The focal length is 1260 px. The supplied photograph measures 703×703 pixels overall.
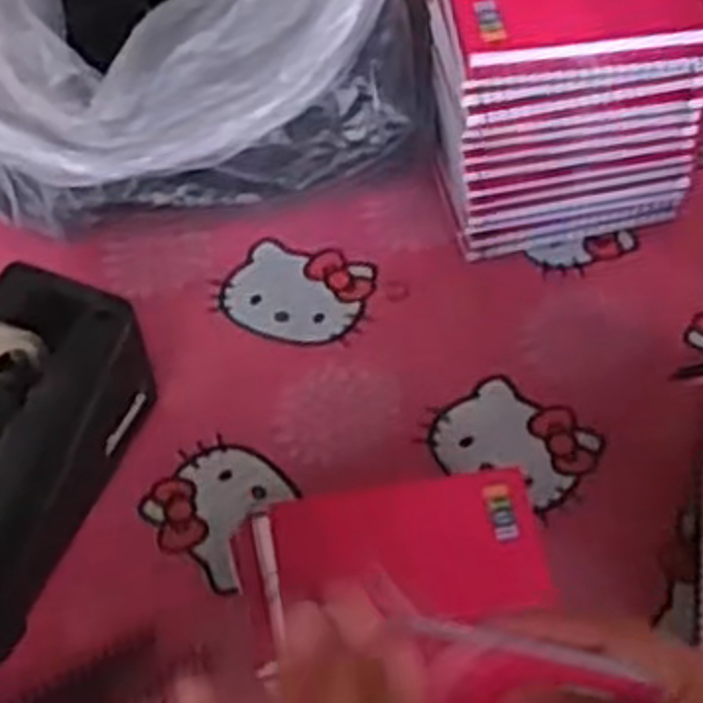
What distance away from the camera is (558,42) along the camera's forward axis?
655 mm

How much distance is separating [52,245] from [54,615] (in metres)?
0.240

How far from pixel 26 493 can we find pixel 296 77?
259 mm

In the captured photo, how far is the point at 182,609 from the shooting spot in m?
0.646

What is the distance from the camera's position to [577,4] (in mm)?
673

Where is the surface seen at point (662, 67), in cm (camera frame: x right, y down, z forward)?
(16.4, -14.9, 67.0)

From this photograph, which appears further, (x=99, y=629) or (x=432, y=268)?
(x=432, y=268)

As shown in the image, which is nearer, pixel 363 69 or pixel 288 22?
pixel 288 22

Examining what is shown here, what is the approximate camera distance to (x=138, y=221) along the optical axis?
78.8 centimetres

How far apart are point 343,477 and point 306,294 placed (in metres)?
0.124

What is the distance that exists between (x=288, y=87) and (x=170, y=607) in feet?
0.921

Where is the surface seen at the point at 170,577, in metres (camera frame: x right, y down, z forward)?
(-0.094, 0.118, 0.656)

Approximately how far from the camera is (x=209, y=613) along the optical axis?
643 millimetres

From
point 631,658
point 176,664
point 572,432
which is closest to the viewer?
point 631,658

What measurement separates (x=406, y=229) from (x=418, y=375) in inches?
4.05

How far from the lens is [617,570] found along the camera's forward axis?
0.660 metres

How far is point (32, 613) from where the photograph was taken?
0.644 metres

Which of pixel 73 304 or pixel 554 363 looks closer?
pixel 73 304

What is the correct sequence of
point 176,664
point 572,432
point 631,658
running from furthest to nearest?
point 572,432 → point 176,664 → point 631,658

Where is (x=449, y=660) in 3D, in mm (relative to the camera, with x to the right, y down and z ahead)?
(36, 113, 468)

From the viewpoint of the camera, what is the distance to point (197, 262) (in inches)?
30.50

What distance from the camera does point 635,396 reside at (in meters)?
0.713

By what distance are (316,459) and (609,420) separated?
0.536ft
